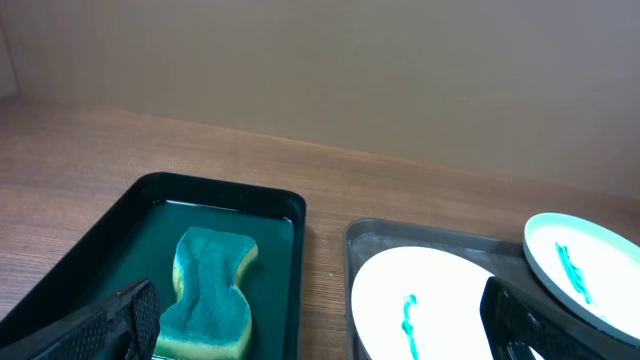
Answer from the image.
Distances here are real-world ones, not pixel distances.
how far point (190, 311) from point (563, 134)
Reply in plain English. About 27.2 in apart.
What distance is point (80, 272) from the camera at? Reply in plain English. I'd say 10.3 in.
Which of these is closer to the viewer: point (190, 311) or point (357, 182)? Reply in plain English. Looks like point (190, 311).
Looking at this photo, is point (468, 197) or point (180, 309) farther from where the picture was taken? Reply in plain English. Point (468, 197) is further away.
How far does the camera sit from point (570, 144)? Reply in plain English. Estimated at 24.3 in.
